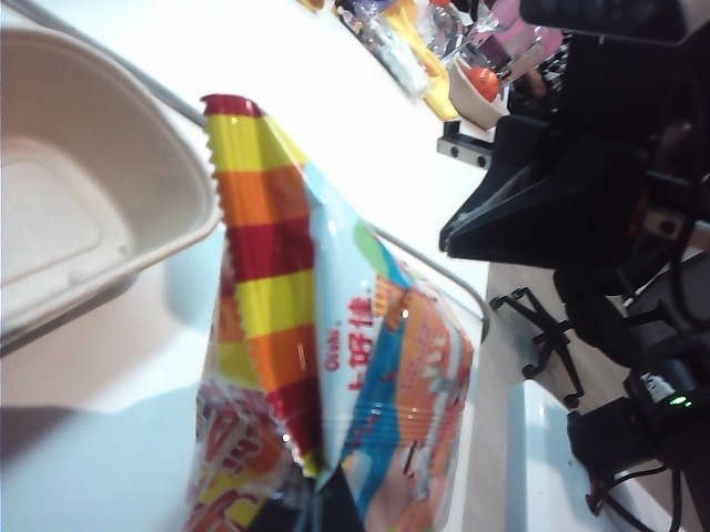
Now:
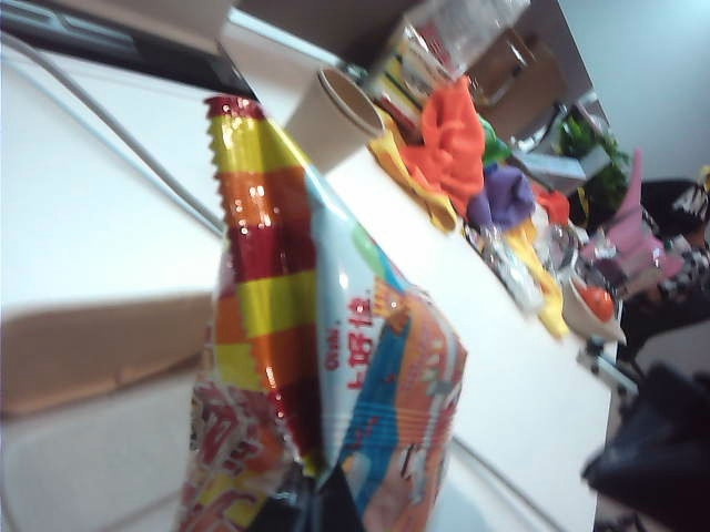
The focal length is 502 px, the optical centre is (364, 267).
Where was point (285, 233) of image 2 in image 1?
moved
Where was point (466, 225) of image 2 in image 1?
[339, 6]
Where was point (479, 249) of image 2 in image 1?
[356, 32]
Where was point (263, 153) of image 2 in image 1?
moved
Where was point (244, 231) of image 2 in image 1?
moved
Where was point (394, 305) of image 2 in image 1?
moved
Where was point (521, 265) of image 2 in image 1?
[404, 45]
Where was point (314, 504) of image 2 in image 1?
on the gripper
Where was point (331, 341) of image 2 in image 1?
moved
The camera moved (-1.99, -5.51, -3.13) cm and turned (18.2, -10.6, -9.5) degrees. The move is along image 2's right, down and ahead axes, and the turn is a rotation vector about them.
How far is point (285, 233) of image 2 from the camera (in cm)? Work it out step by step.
Same point in image 1: it moved, so can't triangulate
Estimated depth ≈ 10.6 cm
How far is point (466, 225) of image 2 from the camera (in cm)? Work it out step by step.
Same point in image 1: (339, 6)
Lens distortion: small
Without the rotation = (339, 6) rotated by (-18.2, 10.6, 9.5) degrees = (458, 189)
Shift in y = 189 - 225 = -36 px
Pixels from centre = 189 - 267 = -78 px
Depth = (focal length × move down - pixels from centre × move ahead) / shift = (502 × (-5.51) - (-78) × (-3.13)) / (-36) = (-2766.02 - 244.14) / (-36) = -3010.16 / (-36) = 83.6 cm
